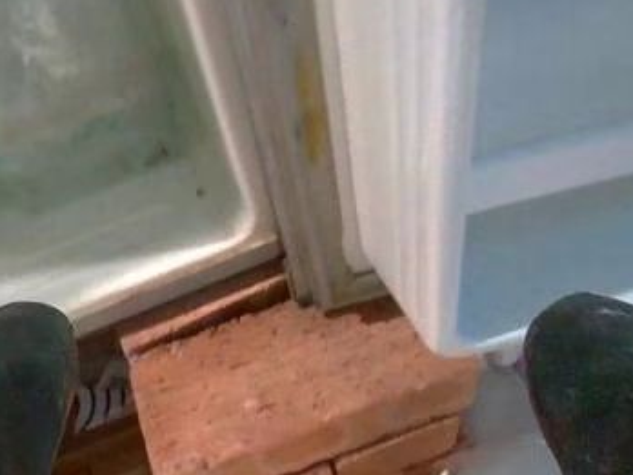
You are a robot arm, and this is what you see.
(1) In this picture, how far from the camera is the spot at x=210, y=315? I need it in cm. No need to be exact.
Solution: Roughly 48 centimetres.
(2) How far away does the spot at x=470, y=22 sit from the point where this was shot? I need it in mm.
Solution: Roughly 200 millimetres.
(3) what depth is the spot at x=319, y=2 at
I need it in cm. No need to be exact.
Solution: Roughly 27 centimetres.
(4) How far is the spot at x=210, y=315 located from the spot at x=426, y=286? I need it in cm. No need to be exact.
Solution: Roughly 21 centimetres.
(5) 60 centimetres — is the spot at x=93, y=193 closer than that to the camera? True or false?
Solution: True.
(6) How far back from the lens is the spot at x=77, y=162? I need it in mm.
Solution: Roughly 484 millimetres.
